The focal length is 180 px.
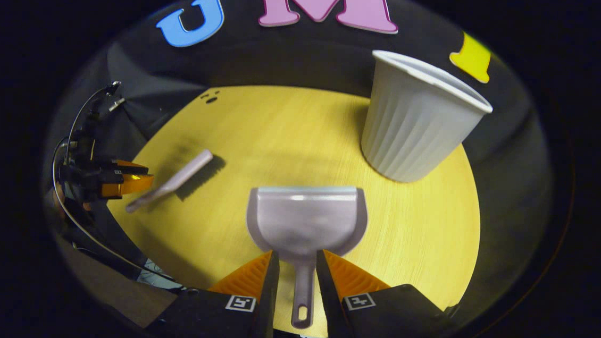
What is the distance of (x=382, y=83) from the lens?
0.629 feet

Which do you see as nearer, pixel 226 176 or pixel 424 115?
pixel 424 115

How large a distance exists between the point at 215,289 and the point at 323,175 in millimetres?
297

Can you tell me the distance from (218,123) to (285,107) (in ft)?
0.720

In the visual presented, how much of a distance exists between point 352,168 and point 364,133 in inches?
3.45

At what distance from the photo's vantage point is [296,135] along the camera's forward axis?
41.8 cm

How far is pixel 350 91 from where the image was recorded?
49.7 centimetres

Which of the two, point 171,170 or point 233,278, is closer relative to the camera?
point 233,278

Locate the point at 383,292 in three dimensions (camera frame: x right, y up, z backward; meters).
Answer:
(0.050, -0.080, -0.065)

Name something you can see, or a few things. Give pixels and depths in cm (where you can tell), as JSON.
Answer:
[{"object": "lilac dustpan", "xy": [308, 220], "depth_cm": 27.2}, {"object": "cable", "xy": [61, 144]}, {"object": "broom", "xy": [177, 179], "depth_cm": 27.8}, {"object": "white ribbed garbage bin", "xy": [416, 118], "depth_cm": 17.4}]

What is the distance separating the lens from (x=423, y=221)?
263 millimetres

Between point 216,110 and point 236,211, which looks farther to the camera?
point 216,110

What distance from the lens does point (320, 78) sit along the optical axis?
1.594ft

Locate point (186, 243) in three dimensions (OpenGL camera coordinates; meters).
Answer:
(-0.235, -0.169, -0.262)

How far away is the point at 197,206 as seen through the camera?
0.313 m

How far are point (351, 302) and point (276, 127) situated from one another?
441mm

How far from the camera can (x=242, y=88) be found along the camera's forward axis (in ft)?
2.036

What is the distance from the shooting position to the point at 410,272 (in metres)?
0.205
